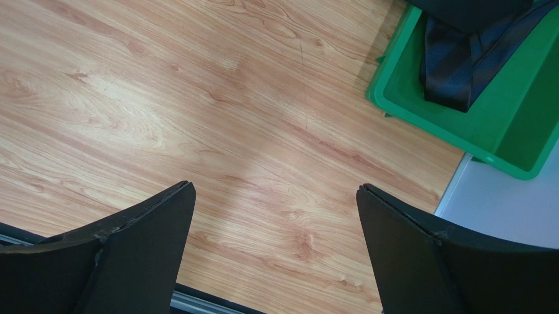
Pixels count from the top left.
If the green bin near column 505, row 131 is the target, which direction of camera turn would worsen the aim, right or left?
left

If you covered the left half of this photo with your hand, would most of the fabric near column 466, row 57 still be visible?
yes

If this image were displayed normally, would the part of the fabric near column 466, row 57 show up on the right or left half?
right

